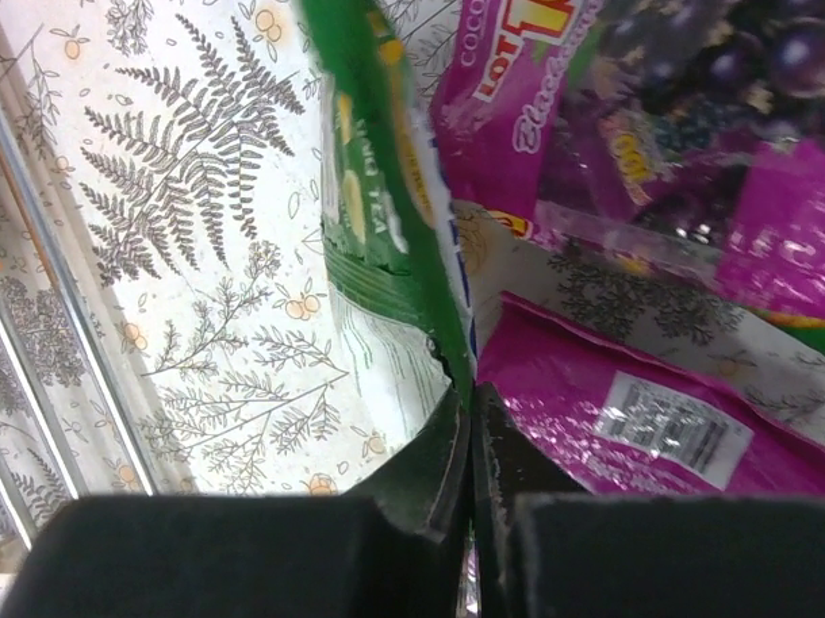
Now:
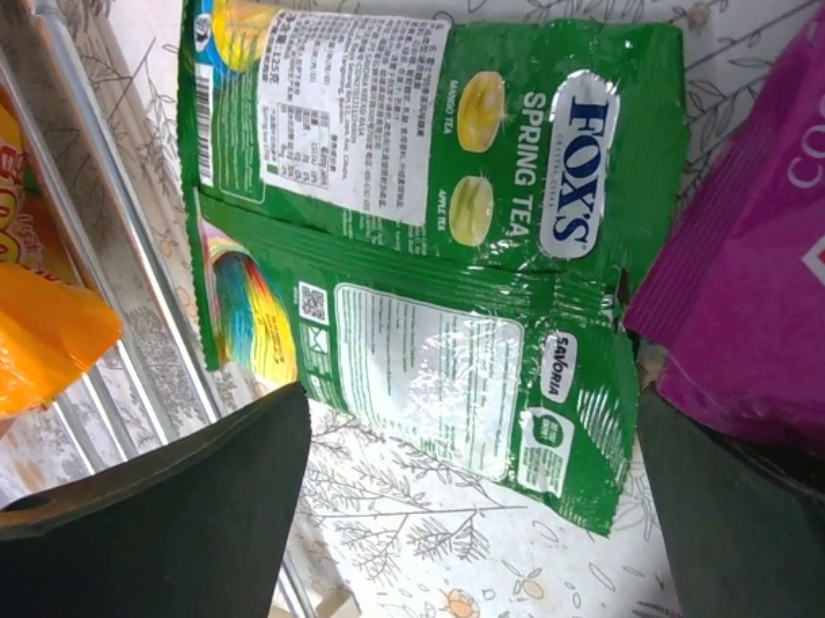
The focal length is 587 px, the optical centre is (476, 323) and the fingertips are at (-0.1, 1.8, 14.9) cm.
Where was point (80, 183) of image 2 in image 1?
out of view
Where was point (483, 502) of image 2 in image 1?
[332, 374]
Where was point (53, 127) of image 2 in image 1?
out of view
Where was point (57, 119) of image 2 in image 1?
out of view
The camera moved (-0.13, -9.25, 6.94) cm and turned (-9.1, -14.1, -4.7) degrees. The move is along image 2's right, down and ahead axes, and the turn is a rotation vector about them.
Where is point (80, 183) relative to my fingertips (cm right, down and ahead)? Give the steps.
Same point in image 1: out of view, so can't triangulate
Depth by eye ≈ 26.1 cm
Right of the camera ≈ -17.8 cm
Down from the camera ≈ -6.3 cm
Offset = (right, down, depth) − fingertips = (-17.8, -6.3, 26.1) − (-0.1, 1.8, 14.9) = (-17.7, -8.1, 11.2) cm
If I closed now, would that point be between the fingertips? no
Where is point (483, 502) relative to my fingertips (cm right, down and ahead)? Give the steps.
Same point in image 1: (332, 374)
Lens distortion: small
Without the rotation = (332, 374) rotated by (9.1, 14.1, 4.7) degrees = (480, 274)
Shift in y = 274 − 502 = -228 px
Pixels from centre = 274 − 323 = -49 px
Depth = (focal length × move down − pixels from centre × move ahead) / shift = (587 × (-9.25) − (-49) × 6.94) / (-228) = (-5429.75 − (-340.06)) / (-228) = -5089.69 / (-228) = 22.3 cm
Right of the camera = (x − centre x) × depth / focal length = (483 − 476) × 22.3 / 587 = 0.3 cm
Down from the camera = (y − centre y) × depth / focal length = (502 − 323) × 22.3 / 587 = 6.8 cm
Offset = (right, down, depth) − fingertips = (0.3, 6.8, 22.3) − (-0.1, 1.8, 14.9) = (0.4, 5.0, 7.4) cm
If I closed now, would that point be between the fingertips? no
